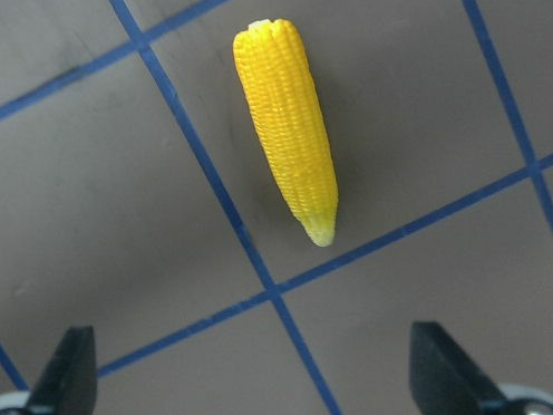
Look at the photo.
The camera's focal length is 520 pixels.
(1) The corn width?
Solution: ~4.8 centimetres
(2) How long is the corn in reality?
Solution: ~18.0 centimetres
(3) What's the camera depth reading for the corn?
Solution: ~35.7 centimetres
